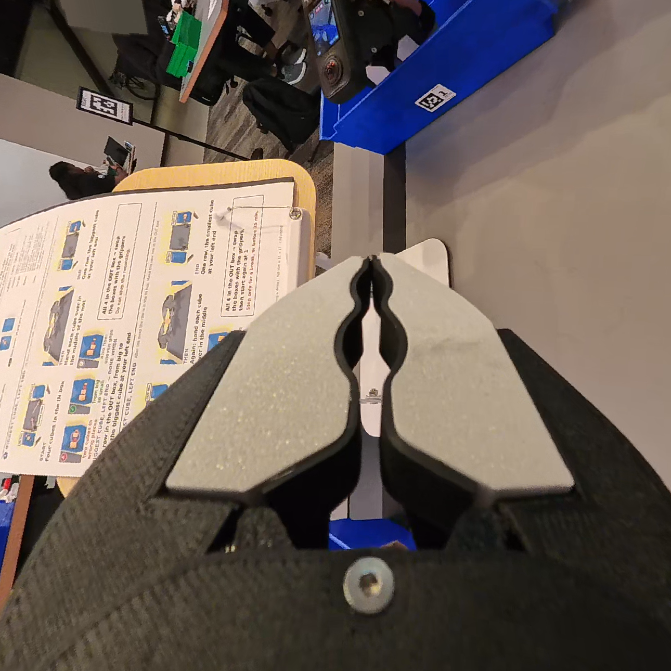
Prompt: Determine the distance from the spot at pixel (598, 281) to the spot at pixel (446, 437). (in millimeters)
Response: 317 millimeters

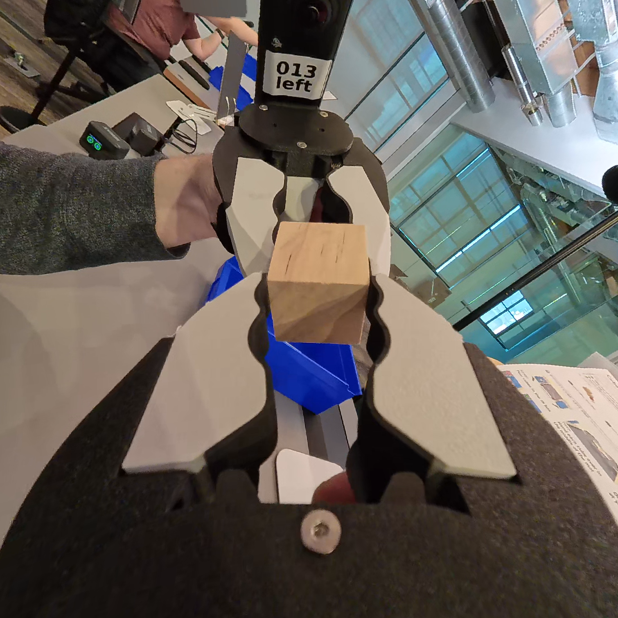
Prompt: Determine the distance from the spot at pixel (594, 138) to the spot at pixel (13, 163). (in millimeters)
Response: 4273 millimeters

